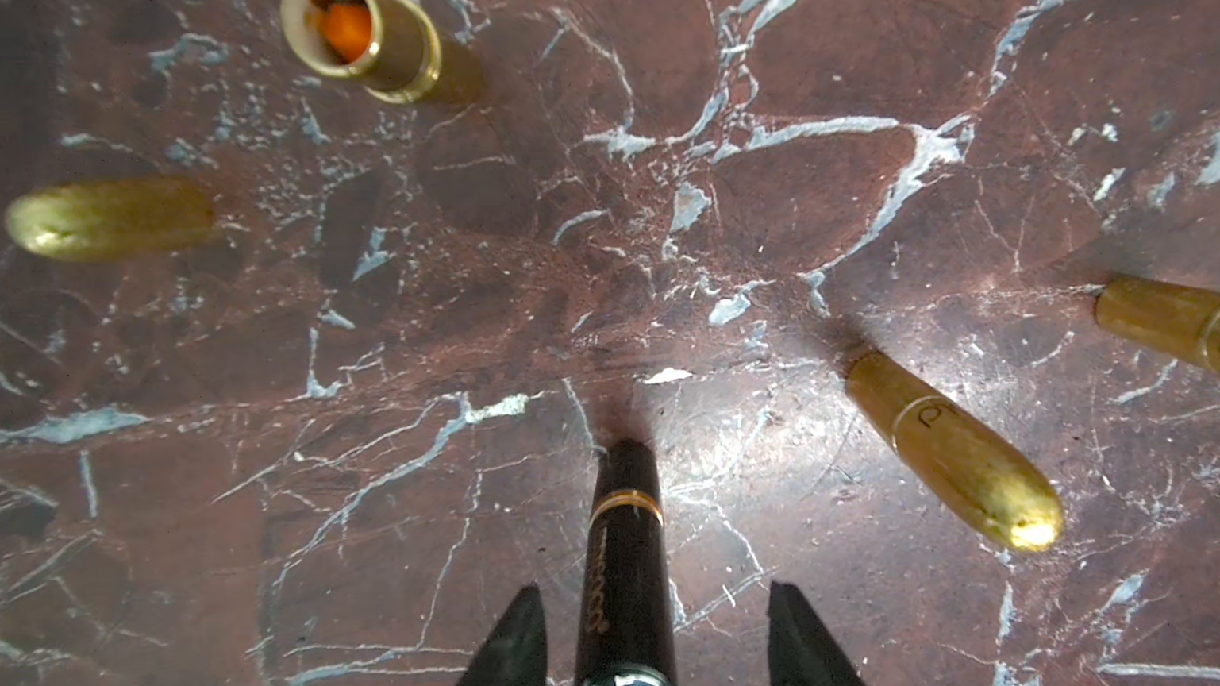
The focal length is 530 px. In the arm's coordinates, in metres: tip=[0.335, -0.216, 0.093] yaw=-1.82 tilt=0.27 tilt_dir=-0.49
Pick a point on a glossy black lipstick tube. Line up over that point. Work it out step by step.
Glossy black lipstick tube: at (623, 669)
Going straight down, the gripper lands at: (641, 420)
Gap right in the picture ≈ -0.007 m
Gap up in the picture ≈ -0.011 m
Picture right, in the arm's axes = (cos(yaw), sin(yaw)) = (cos(-1.82), sin(-1.82)) = (-0.247, -0.969)
Picture up, in the arm's axes = (-sin(yaw), cos(yaw)) = (0.969, -0.247)
Move = gap right × picture right + gap up × picture up = -0.007 × (-0.247, -0.969) + (-0.011) × (0.969, -0.247) = (-0.009, 0.009) m
New position = tip + move = (0.335, -0.216) + (-0.009, 0.009) = (0.326, -0.207) m
Distance to move = √((-0.009)² + 0.009²) = 0.013 m
Lined up to begin with (within 0.02 m)? 0.013 < 0.02, so yes
